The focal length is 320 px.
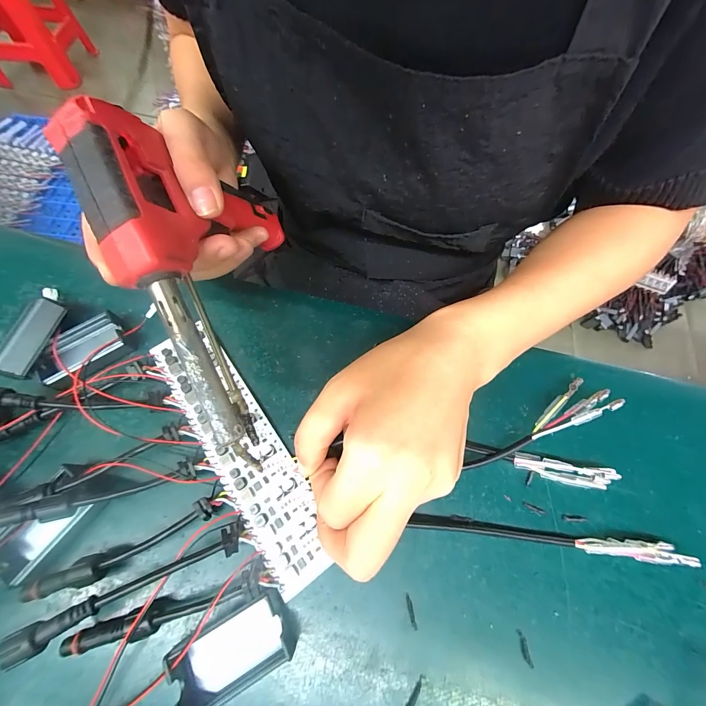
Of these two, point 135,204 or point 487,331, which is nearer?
point 135,204

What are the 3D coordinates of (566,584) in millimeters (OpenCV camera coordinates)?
(116, 126, 173)

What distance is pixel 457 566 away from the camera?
6.89 inches

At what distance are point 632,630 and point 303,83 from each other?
1.146 feet

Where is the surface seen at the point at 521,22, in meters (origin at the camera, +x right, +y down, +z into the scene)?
(0.072, -0.141, 0.135)

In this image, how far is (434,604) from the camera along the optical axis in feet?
0.550

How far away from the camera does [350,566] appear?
0.137 meters

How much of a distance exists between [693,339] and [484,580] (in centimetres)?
137.2

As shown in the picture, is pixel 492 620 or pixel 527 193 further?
pixel 527 193

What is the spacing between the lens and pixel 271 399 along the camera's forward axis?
0.209m

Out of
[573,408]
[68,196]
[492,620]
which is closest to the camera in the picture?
[492,620]

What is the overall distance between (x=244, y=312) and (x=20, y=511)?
0.155m

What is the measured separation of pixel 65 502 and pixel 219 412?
3.64 inches

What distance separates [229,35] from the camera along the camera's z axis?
185mm

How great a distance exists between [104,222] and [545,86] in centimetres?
20.7

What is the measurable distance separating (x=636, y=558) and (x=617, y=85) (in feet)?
0.777

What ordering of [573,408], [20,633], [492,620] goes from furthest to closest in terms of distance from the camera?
[573,408]
[492,620]
[20,633]

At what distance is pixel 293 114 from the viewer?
0.670 ft

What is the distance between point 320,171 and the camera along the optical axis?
0.748ft

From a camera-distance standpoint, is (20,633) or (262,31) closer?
(20,633)

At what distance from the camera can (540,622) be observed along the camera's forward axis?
0.165m

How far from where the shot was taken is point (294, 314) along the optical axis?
0.234m

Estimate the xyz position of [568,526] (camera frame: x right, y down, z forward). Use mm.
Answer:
(125, 101, 184)
